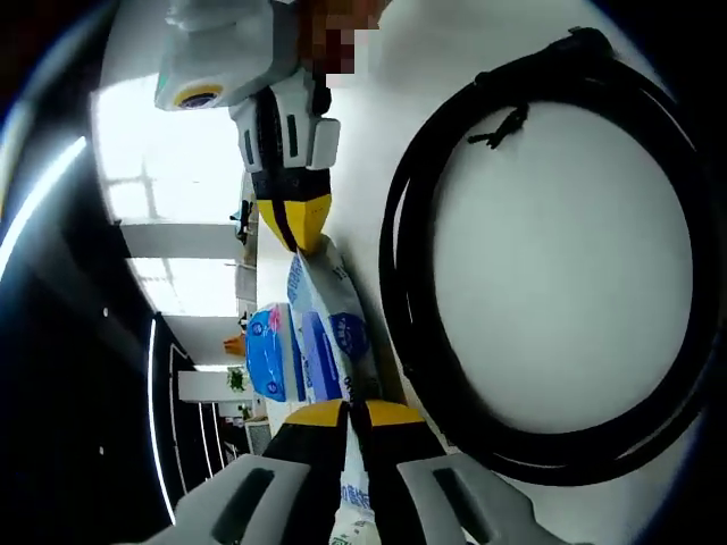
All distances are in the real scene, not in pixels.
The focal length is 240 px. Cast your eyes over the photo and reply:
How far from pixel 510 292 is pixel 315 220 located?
13.1 centimetres

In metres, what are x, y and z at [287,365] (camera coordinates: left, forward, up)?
(0.093, 0.285, -0.103)

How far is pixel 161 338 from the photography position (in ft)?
11.82

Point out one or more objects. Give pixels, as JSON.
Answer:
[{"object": "packet", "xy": [324, 330]}]

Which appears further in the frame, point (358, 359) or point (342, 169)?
point (342, 169)

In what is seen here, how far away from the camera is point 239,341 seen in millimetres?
2962

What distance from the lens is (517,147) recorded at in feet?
0.22

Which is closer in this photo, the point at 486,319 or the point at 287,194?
the point at 486,319

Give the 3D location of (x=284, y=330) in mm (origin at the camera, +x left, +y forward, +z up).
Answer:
(99, 299, -60)

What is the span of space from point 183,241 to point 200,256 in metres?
0.40

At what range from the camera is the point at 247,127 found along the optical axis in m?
0.12

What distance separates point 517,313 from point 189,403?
5787 mm

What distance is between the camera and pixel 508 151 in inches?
2.79

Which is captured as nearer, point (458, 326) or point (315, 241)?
point (458, 326)

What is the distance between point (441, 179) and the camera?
0.323 feet

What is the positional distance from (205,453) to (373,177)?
19.572 feet

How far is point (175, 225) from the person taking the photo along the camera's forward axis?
7.655 feet

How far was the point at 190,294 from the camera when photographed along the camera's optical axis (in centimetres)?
351.6
